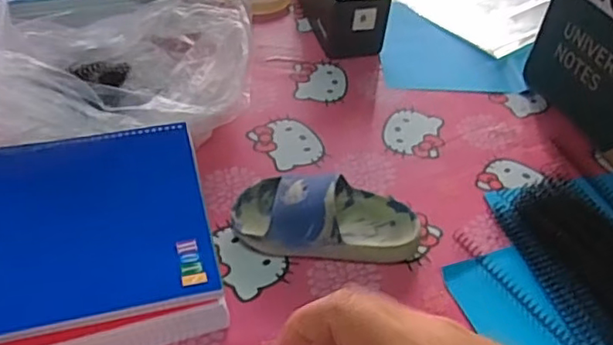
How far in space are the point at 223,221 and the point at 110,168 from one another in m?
0.119

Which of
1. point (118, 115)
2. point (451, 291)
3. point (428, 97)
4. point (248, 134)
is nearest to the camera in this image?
point (451, 291)

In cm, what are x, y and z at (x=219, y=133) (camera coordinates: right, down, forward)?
(-9.9, -4.5, 68.4)

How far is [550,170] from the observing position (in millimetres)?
681

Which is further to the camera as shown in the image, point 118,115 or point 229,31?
point 229,31

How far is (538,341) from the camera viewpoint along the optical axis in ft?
1.734

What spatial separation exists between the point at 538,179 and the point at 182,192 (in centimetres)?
38.4

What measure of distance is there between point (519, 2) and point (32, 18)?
0.757 m

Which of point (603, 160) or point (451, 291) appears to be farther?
point (603, 160)

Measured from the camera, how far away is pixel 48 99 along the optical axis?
1.950 feet

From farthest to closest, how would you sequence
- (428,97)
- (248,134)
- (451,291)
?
(428,97) → (248,134) → (451,291)

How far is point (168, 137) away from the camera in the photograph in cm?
58.7

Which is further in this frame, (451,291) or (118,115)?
(118,115)

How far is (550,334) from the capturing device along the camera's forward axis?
1.743 ft

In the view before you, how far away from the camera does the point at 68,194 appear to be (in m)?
0.550

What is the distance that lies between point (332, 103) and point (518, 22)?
1.405 feet

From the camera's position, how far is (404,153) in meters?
0.685

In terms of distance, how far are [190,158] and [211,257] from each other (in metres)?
0.119

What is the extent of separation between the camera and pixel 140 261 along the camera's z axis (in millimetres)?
523

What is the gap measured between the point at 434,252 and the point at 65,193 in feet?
1.153

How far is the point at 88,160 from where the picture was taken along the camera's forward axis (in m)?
0.572

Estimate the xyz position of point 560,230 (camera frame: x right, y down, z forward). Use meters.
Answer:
(0.252, 0.057, 0.595)

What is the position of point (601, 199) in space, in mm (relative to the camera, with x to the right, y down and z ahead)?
(320, 30, 647)
